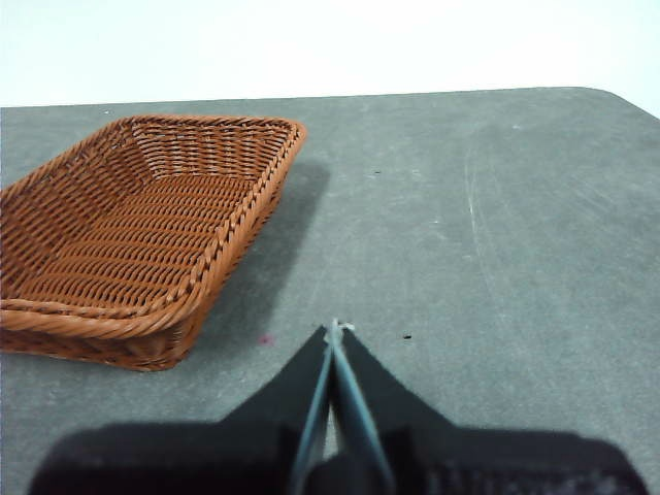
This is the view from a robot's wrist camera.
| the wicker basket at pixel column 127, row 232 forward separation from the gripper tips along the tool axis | 23.9 cm |
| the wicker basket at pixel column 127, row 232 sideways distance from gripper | 16.9 cm to the left |
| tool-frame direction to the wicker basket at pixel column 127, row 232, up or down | down |
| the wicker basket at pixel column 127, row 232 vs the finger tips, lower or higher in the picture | higher |
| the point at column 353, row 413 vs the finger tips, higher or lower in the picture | lower |
